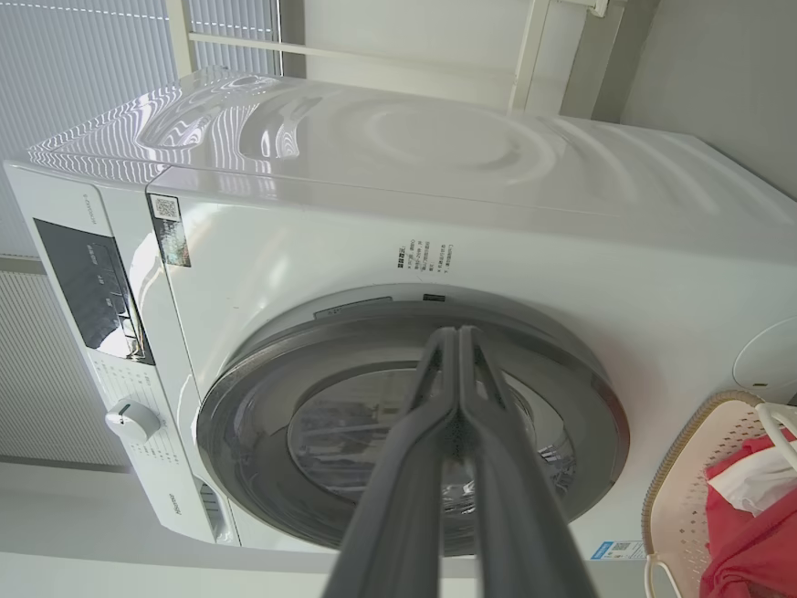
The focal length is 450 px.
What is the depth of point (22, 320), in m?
1.502
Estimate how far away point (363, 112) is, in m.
0.593
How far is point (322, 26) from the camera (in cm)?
118.1
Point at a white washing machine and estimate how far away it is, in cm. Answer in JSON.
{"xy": [284, 220], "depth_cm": 38.1}
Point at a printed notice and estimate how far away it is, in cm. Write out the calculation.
Location: (422, 257)
Edge pixels: (397, 254), (452, 258)
Size in pixels = sqrt((452 - 397)^2 + (258 - 254)^2) = 55 px
Physical size ≈ 4.9 cm
Distance = focal length * physical size / size in pixels = 450 * 4.9 / 55 = 40.1 cm
